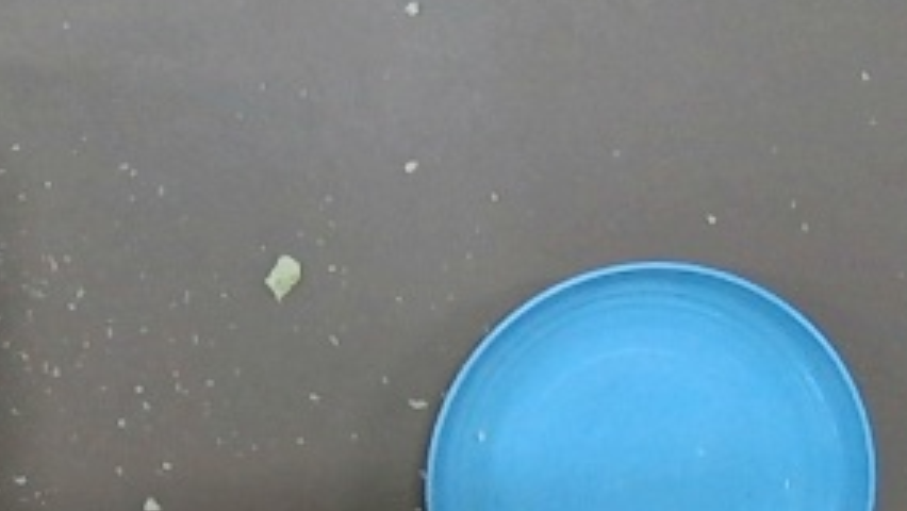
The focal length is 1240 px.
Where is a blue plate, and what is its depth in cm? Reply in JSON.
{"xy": [649, 461], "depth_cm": 56.3}
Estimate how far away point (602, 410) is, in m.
0.561
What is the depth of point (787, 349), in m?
0.549
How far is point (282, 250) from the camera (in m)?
0.561
